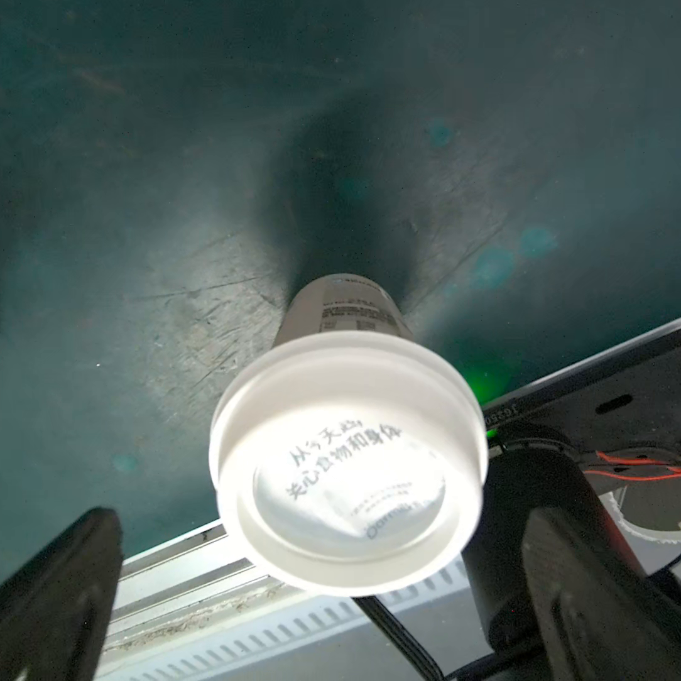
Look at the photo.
Up or down, in the image from the gripper's camera, to point the fingers at the yogurt lid seen at [346, 475]?
For the fingers to point right at the yogurt lid seen at [346, 475], the wrist-cam view says move up.

Quick check: fingertips to the yogurt lid seen at [346, 475], along the approach axis, how far (millimetres)?
The gripper's remaining advance to be level with the yogurt lid seen at [346, 475] is 6 mm.

